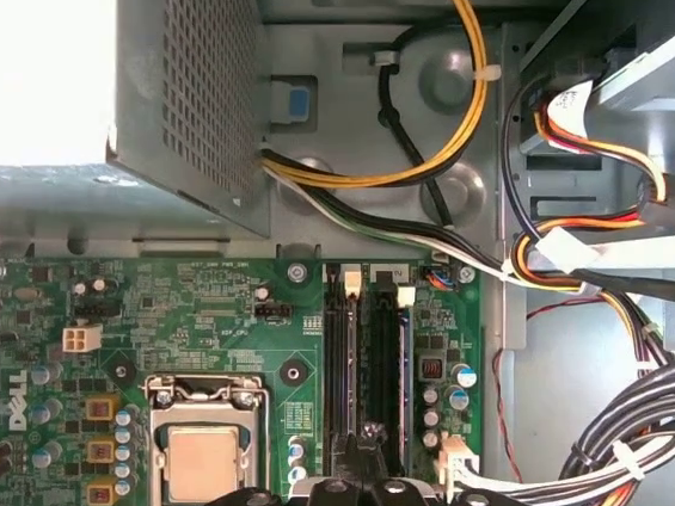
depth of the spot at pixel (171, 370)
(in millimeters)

201 millimeters

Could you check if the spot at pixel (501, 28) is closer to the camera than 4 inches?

No

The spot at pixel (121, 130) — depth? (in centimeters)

6.6 centimeters

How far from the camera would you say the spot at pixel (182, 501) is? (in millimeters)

193 millimeters

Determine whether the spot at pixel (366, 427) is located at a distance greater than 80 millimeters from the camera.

Yes

